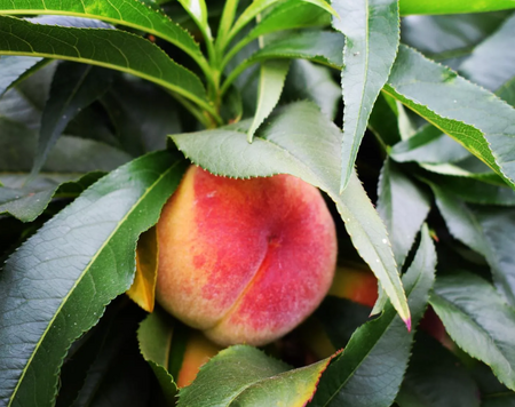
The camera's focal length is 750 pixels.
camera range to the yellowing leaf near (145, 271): 10.8 inches
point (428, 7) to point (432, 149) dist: 2.4 inches
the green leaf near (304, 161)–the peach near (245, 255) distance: 1.9 inches
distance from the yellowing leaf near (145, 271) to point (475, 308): 5.1 inches
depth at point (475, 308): 11.5 inches
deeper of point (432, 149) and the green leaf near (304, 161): Point (432, 149)
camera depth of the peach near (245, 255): 11.0 inches
